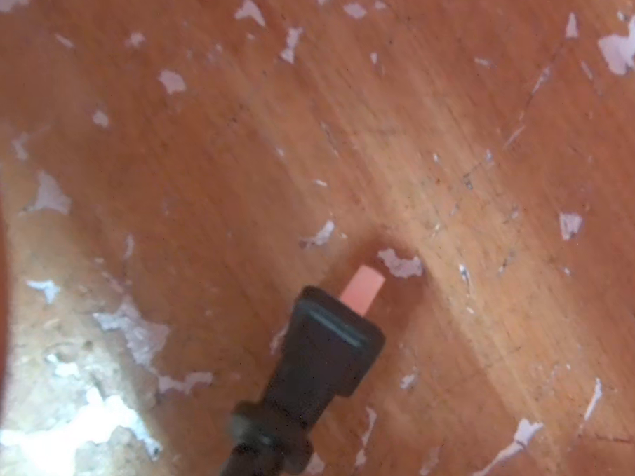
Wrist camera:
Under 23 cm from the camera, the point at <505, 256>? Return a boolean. true
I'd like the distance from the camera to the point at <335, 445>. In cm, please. 11.5 cm.
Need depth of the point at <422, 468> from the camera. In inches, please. 4.5 in or so.
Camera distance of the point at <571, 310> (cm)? It's roughly 11.1 cm from the lens.
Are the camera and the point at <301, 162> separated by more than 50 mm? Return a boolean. true
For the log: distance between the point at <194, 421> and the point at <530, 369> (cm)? 8.3 cm
